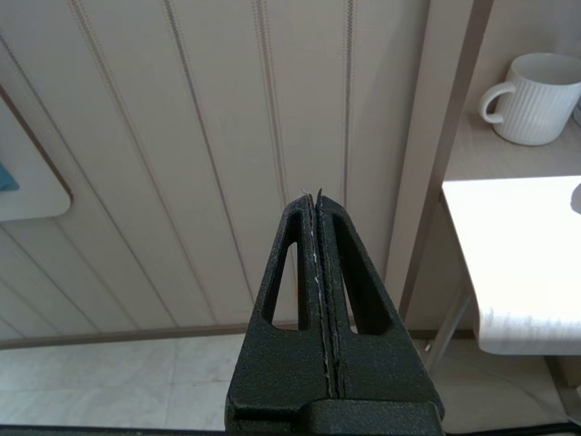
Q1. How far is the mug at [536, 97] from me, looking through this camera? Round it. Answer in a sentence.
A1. The mug at [536, 97] appears at a camera distance of 47 cm.

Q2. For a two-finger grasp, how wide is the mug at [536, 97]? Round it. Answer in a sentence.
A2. From the image, the width of the mug at [536, 97] is estimated at 9 cm.

